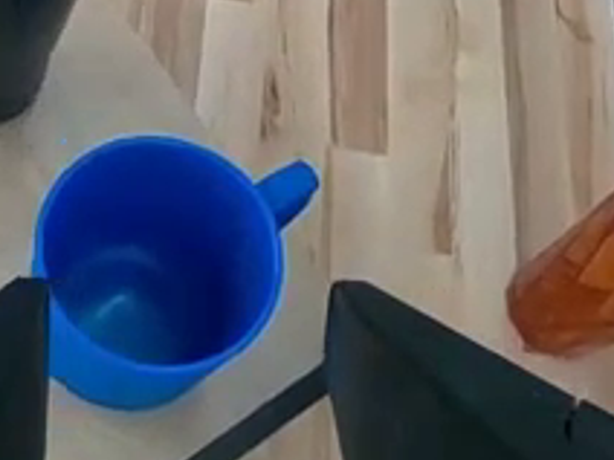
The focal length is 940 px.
farther from camera: pixel (551, 44) than pixel (149, 1)? Write 1 for yes and 0 for no. Answer: 1
Say whether pixel (85, 218) sits closer to the lens than pixel (183, 7) does. Write 1 for yes and 0 for no. Answer: 1
What's the straight distance from pixel (178, 241) over to pixel (85, 218)? (Unit: cm) Answer: 4.2 cm.
What's the length of the vector from pixel (308, 319) to pixel (175, 4)? (Unit: cm) Answer: 30.1 cm.
What's the depth of pixel (178, 241) in this frame? (Unit: cm) Answer: 37.8 cm.
